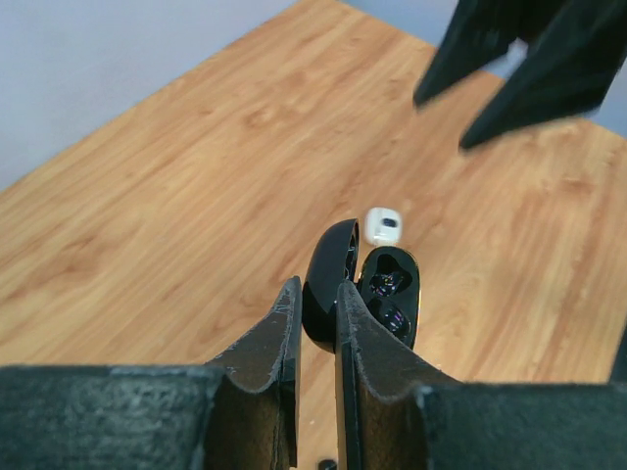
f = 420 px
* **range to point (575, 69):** 20.4cm
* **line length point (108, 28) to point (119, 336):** 37.6cm
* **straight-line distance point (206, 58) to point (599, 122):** 68.6cm
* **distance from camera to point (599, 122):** 72.8cm
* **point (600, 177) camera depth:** 61.9cm
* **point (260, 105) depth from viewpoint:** 64.8cm
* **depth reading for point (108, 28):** 53.1cm
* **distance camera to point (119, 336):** 44.3cm
